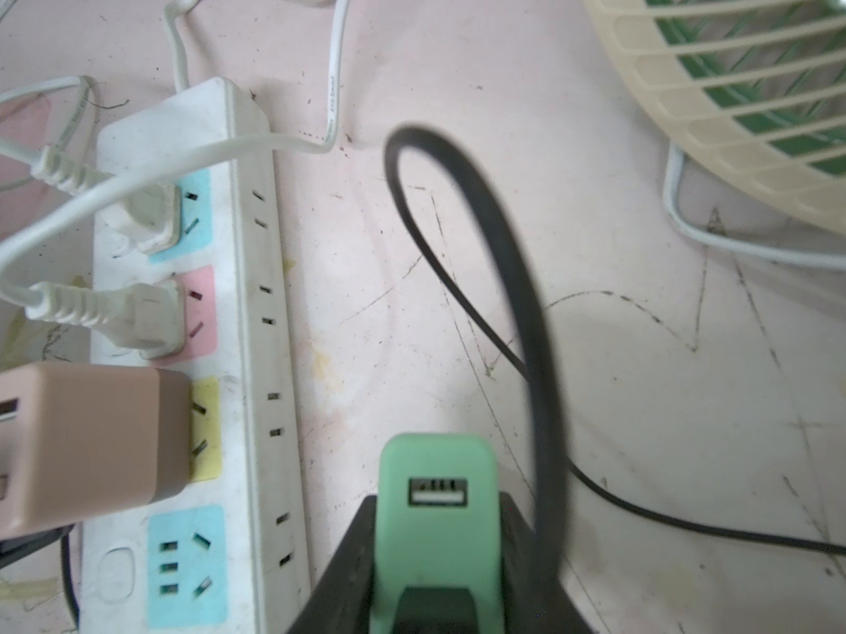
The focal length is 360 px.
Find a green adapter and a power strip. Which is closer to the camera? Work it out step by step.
Green adapter: pixel (439, 513), depth: about 7.5 cm
Power strip: pixel (221, 540), depth: about 12.1 cm
Comparison: 7.5 < 12.1
Closer to the camera: green adapter
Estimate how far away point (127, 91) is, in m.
0.217
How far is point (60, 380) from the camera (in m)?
0.096
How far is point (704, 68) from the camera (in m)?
0.097
